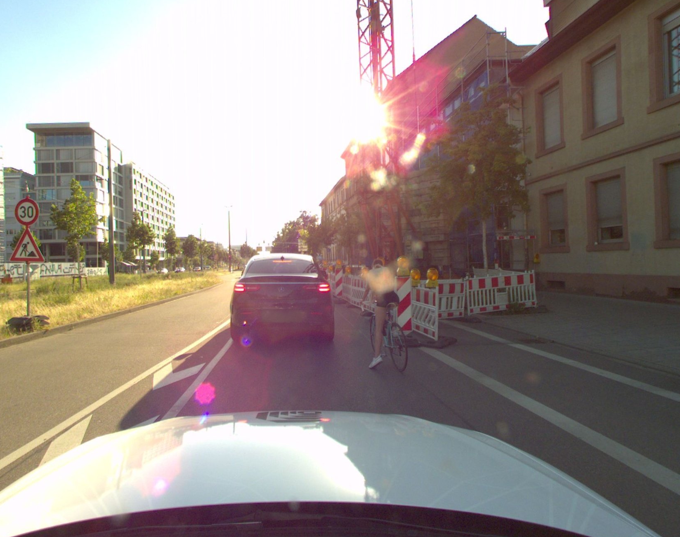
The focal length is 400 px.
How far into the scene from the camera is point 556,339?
8.31m

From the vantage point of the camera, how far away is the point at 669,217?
1170 centimetres

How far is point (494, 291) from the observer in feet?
42.5

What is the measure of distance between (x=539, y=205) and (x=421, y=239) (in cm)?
452

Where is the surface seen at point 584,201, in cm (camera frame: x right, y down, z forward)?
(768, -217, 1418)

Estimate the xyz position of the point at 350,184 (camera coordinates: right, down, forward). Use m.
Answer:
(0.78, -10.27, 49.99)

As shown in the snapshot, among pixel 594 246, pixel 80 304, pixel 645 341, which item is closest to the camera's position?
pixel 645 341

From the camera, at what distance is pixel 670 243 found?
1150cm

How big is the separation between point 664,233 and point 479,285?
497 cm

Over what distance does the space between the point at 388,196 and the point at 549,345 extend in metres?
9.63

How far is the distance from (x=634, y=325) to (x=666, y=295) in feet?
11.3

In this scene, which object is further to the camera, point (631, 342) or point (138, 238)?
point (138, 238)

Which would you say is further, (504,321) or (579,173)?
(579,173)

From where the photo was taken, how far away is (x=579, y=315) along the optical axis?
34.6 ft

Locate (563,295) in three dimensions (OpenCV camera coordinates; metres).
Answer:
(7.20, 0.85, 14.55)

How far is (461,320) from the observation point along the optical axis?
10.9 meters

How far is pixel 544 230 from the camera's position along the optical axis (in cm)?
1611

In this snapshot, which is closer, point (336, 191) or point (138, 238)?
point (138, 238)

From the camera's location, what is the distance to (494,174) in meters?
13.0

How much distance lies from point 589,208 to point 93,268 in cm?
7931

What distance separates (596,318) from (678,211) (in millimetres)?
3916

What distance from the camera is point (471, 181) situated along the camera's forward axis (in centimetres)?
1207

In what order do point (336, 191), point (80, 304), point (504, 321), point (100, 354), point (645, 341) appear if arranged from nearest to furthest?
point (100, 354)
point (645, 341)
point (504, 321)
point (80, 304)
point (336, 191)
